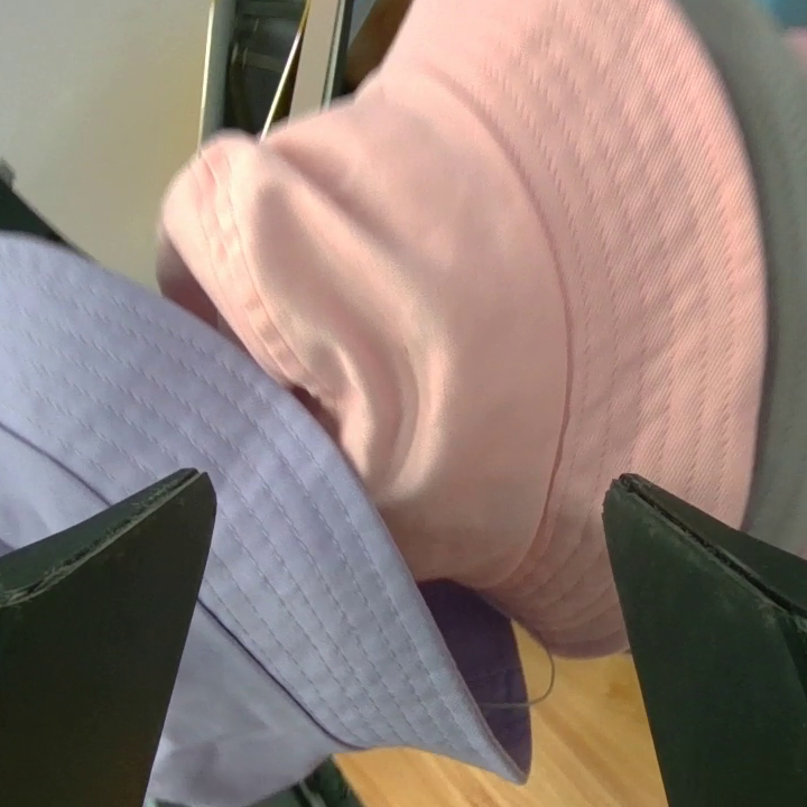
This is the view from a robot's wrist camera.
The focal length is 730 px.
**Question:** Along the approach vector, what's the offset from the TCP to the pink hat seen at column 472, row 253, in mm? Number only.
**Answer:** 64

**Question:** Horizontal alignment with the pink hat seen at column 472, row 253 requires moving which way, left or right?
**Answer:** right

